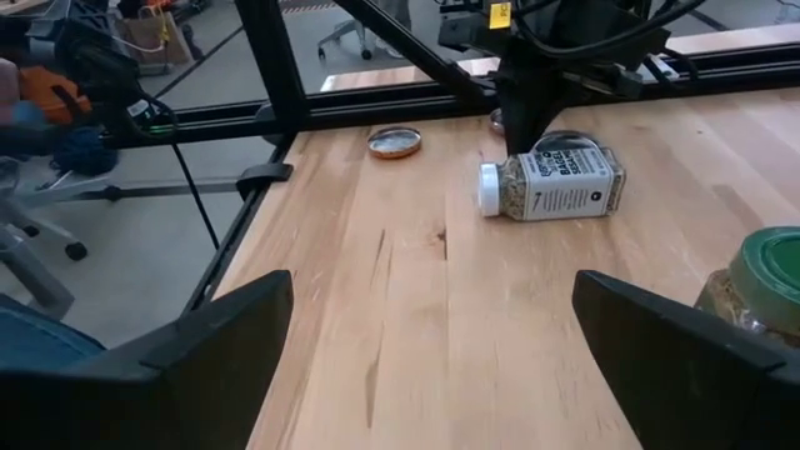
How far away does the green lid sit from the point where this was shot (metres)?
0.146
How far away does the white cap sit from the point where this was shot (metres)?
0.327
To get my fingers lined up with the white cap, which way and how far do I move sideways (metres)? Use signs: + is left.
-0.064
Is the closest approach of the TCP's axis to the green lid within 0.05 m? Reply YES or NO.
NO
